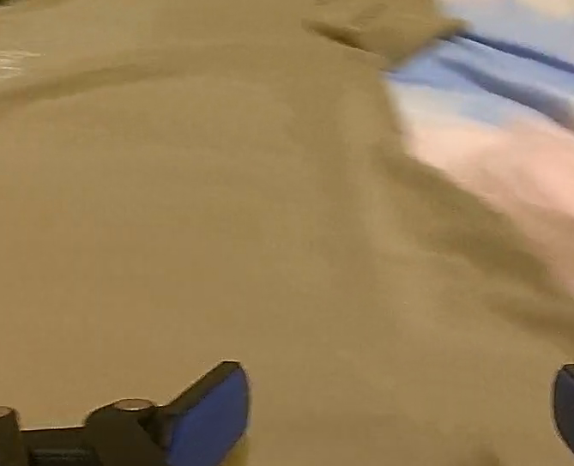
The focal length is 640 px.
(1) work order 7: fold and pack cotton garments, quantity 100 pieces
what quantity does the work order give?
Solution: the work order gives a quantity of 100 pieces.
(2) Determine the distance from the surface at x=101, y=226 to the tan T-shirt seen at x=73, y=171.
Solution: 4.7 centimetres
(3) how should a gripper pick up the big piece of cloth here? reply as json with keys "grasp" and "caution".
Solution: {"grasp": "pinch a raised fold or a loose edge of the fabric", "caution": "lift gently and avoid catching the material underneath"}
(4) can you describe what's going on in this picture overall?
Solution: a plain tan or olive-brown piece of fabric, which looks like a shirt, is spread out and fills most of the view. some soft-looking pink, blue and white material shows at the upper right. parts of a dark gripper with a blue pad poke in along the bottom edge.
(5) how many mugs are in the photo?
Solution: none that i can see
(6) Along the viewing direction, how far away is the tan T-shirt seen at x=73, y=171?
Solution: 30.5 centimetres
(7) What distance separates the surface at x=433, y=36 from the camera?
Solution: 46.1 centimetres
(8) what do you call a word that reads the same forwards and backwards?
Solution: a palindrome
